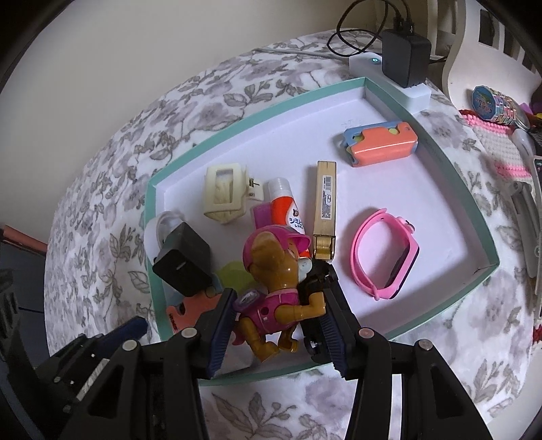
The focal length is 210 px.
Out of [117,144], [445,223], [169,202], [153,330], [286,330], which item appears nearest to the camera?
[286,330]

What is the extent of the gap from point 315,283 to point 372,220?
64mm

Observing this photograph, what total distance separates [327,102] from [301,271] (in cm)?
19.3

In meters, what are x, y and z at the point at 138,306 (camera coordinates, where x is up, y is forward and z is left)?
(-0.087, 0.215, 0.175)

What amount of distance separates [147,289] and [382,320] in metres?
0.25

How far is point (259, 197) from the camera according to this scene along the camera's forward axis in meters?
0.19

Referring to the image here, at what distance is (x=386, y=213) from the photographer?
0.467 feet

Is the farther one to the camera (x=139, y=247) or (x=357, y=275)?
(x=139, y=247)

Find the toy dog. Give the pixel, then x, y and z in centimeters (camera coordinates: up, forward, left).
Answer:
[274, 288], at (-2.7, 11.1, 0.0)

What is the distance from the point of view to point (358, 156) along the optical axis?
6.18 inches

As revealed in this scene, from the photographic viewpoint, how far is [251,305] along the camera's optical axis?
106 millimetres

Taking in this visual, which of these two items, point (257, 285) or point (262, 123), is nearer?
point (257, 285)

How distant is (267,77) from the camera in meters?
0.25

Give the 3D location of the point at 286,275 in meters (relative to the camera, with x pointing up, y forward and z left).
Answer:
(-0.020, 0.111, -0.006)

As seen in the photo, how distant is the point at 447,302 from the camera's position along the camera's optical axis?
0.364 feet

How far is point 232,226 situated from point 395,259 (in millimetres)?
146

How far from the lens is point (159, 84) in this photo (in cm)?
34.3

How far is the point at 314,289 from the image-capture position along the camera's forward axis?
137 mm
